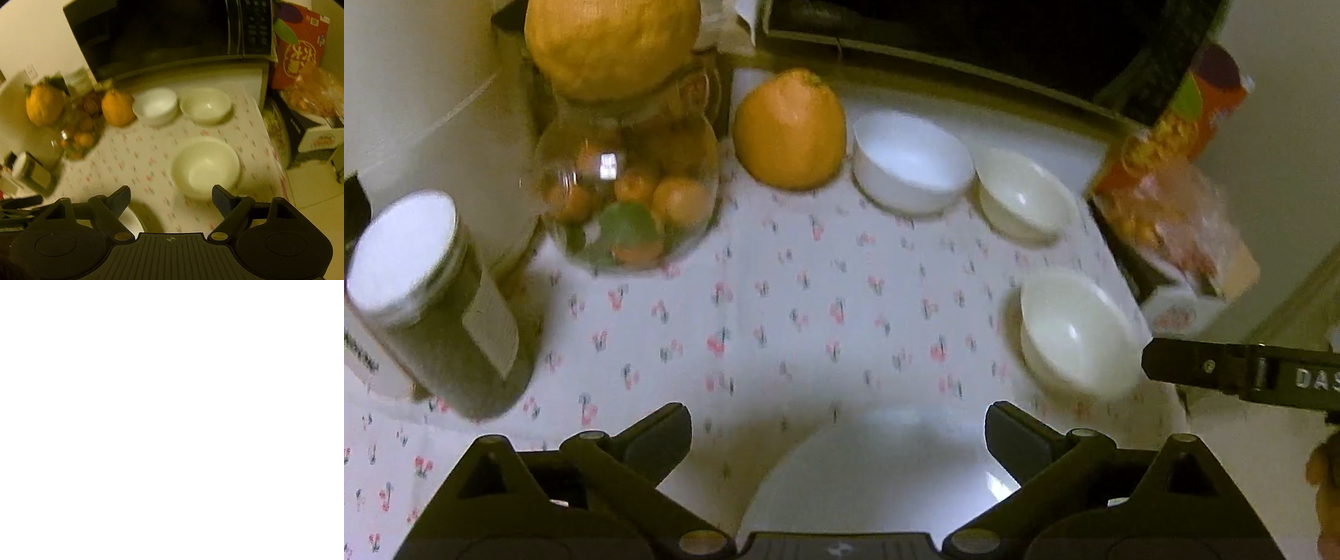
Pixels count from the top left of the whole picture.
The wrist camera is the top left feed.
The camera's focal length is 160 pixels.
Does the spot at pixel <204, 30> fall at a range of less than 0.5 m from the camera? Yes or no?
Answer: Yes
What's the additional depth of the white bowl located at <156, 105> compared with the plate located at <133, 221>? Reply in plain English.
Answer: The white bowl located at <156, 105> is more remote from the camera than the plate located at <133, 221> by 0.185 m.
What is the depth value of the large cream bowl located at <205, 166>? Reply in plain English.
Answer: The large cream bowl located at <205, 166> appears at a camera distance of 0.288 m.
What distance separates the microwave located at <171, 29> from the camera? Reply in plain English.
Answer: From the viewpoint of this photo, the microwave located at <171, 29> is 0.273 m away.
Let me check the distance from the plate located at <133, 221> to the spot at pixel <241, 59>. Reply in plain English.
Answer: A string stretched from the plate located at <133, 221> to the spot at pixel <241, 59> would measure 0.441 m.
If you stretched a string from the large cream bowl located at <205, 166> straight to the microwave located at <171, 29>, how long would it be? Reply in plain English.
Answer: The distance from the large cream bowl located at <205, 166> to the microwave located at <171, 29> is 0.274 m.
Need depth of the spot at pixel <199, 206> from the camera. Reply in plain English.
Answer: In camera coordinates, the spot at pixel <199, 206> has a depth of 0.248 m.
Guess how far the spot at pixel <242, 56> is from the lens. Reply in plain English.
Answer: The distance from the camera to the spot at pixel <242, 56> comes out to 0.309 m.
